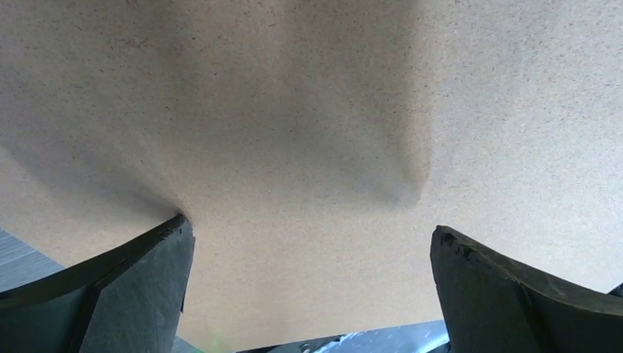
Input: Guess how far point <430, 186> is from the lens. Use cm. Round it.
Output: 15 cm from the camera.
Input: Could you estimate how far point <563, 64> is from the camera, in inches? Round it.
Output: Estimated at 4 in.
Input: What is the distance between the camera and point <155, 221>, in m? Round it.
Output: Looks like 0.14 m.
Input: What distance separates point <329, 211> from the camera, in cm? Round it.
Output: 15 cm.
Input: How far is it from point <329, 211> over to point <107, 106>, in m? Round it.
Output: ~0.08 m
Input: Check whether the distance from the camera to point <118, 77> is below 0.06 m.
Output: No.
